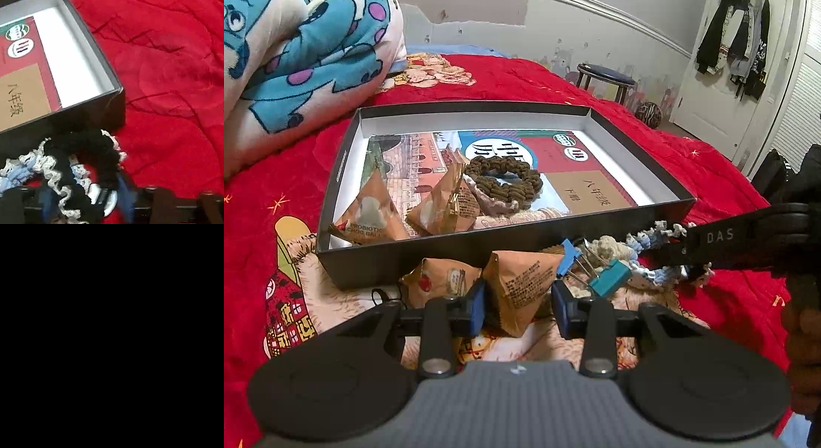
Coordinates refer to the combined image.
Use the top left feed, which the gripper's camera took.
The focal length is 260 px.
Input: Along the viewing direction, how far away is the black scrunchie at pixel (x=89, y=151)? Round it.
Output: It's 15 centimeters away.
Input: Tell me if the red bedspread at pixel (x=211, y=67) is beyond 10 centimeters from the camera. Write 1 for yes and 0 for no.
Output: 1
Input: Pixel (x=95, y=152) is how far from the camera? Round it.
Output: 15 centimeters from the camera.
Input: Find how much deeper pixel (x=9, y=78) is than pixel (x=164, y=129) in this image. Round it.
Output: About 4 centimeters further away.
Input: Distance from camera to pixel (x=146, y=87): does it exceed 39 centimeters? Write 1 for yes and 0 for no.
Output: 0
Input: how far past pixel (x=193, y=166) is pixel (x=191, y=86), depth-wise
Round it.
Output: Depth difference is 5 centimeters.
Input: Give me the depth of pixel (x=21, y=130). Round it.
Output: 16 centimeters from the camera.
